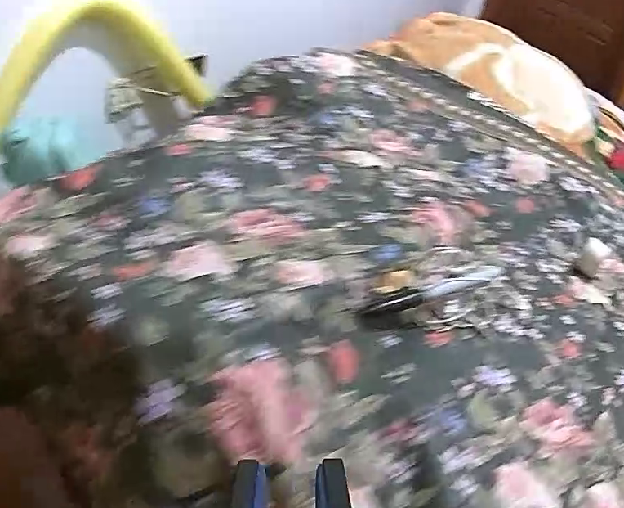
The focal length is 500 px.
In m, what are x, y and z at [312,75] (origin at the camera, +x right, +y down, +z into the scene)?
(0.002, -0.222, 0.597)

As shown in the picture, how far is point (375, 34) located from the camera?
1.96 meters

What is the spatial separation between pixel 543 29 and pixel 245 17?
77.17 inches

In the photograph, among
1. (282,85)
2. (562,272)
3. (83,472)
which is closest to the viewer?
(83,472)

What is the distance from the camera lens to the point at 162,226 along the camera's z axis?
1.173 ft

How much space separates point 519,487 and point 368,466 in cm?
9.7

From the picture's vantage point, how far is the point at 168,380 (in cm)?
25.6

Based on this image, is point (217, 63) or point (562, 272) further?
point (217, 63)

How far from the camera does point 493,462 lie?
27.6 cm

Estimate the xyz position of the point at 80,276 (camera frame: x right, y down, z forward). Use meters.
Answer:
(-0.145, 0.010, 0.292)

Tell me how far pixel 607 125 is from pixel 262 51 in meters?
0.98

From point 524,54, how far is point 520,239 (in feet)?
1.36

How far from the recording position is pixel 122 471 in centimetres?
26.7

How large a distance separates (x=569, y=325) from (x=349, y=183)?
24.1 centimetres

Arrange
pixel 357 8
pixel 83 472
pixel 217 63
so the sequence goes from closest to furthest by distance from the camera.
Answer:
1. pixel 83 472
2. pixel 217 63
3. pixel 357 8

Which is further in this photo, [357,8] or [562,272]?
[357,8]

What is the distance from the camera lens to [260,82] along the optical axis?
0.58 m

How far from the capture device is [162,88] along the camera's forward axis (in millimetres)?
1171

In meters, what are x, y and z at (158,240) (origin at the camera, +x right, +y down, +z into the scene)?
(-0.109, -0.012, 0.348)

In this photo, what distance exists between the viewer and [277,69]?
58.3 cm

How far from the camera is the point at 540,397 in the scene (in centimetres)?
32.9

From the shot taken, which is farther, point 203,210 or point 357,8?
point 357,8

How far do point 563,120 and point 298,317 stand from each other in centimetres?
57.7
